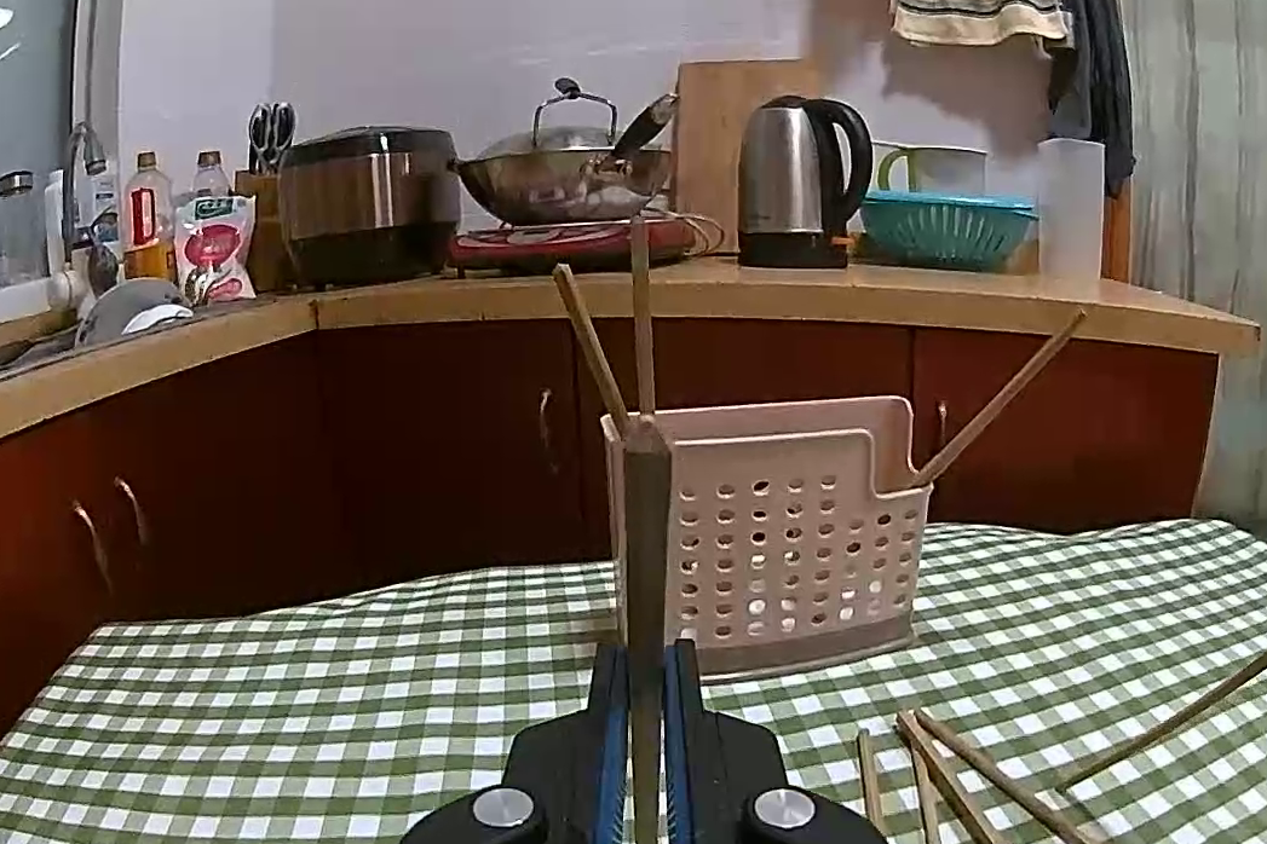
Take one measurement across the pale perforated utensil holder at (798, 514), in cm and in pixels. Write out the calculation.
Actual size ≈ 15.7 cm
Edges: (789, 403), (803, 667)
Size in pixels = √((803 - 789)² + (667 - 403)²) = 264 px
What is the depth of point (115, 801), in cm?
29.4
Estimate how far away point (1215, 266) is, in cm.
125.8
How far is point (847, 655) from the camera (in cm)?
43.0
